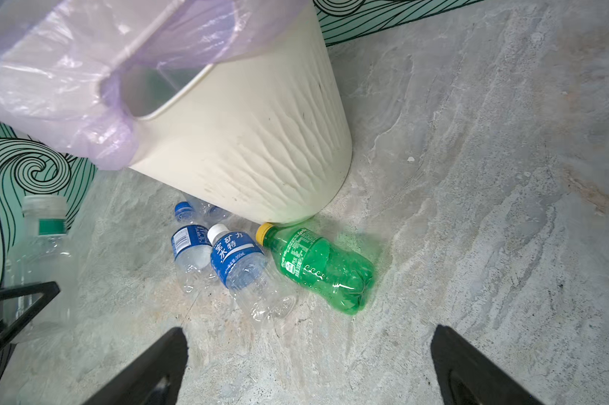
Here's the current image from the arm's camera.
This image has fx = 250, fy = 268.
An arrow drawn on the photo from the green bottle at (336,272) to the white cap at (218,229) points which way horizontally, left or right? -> left
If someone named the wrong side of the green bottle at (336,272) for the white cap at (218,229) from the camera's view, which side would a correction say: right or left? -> left
